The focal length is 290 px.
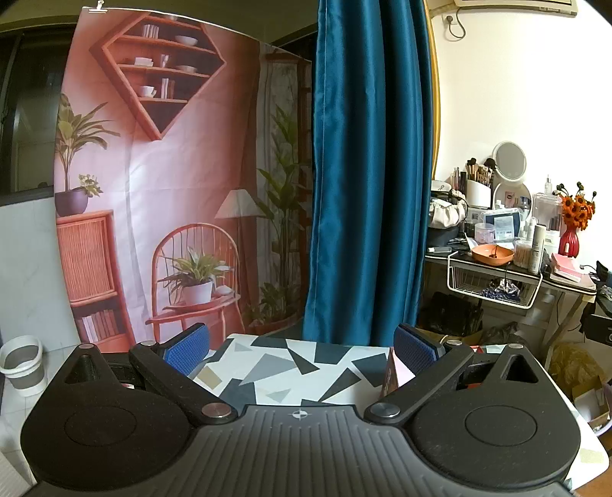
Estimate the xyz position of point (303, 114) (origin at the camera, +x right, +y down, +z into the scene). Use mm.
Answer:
(14, -750, 1357)

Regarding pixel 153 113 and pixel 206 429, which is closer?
pixel 206 429

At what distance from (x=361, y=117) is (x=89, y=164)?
32.02 inches

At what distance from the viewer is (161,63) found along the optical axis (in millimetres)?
772

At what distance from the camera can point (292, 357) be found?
729 millimetres

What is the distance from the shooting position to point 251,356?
72.9cm

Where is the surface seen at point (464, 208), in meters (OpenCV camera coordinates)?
(0.594, -0.179, 0.909)

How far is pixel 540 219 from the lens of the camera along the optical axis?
87.3 centimetres

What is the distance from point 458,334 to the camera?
1038mm

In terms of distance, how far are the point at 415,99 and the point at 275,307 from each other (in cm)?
112.8

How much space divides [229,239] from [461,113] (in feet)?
4.072

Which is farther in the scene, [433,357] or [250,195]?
[250,195]

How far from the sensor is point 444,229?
94.9 centimetres

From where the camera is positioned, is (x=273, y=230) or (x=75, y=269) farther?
(x=273, y=230)

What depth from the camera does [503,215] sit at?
0.898m

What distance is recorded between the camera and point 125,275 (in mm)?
852

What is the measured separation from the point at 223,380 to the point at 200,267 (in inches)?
22.34

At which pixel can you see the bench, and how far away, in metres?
(291, 367), 0.686 metres
